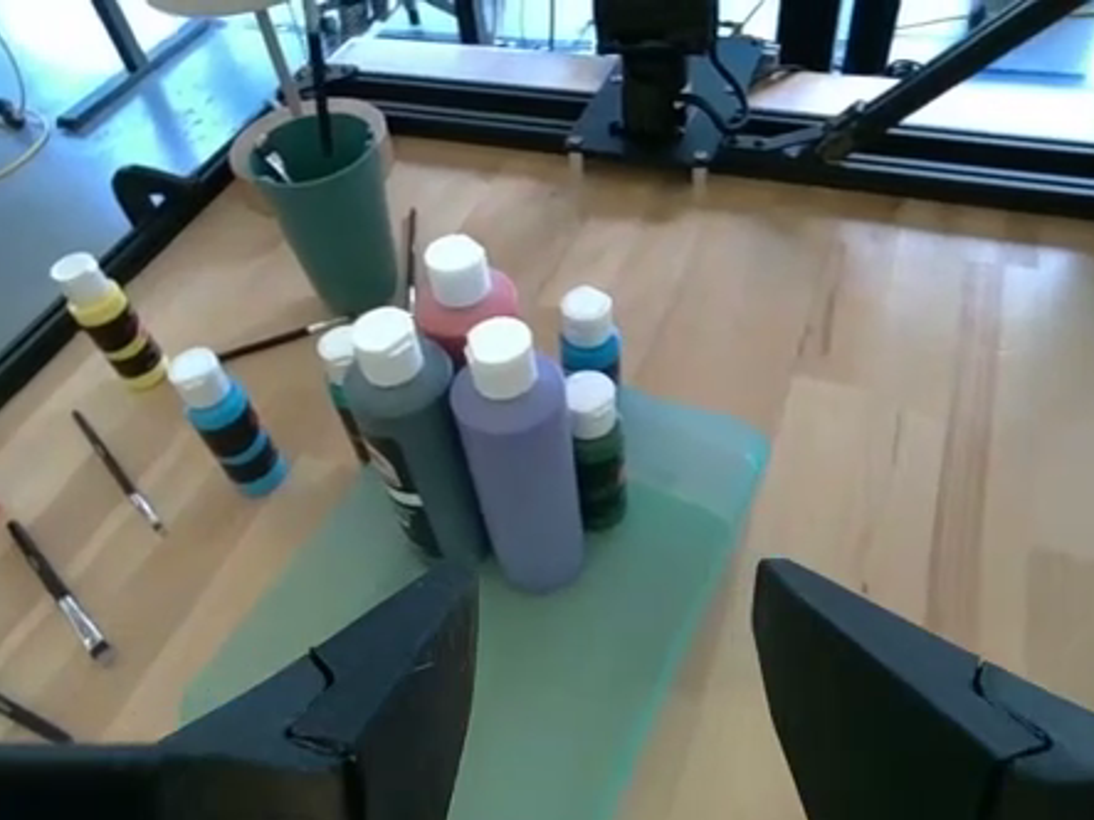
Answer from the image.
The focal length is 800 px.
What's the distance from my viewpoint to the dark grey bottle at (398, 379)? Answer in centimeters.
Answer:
33.7 cm
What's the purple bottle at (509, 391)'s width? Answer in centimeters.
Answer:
4.3 cm
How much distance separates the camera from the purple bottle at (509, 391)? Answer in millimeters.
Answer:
327 mm
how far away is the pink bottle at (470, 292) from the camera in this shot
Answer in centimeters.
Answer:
36.3 cm
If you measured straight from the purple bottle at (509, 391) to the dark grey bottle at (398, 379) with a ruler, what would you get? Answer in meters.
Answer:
0.049 m
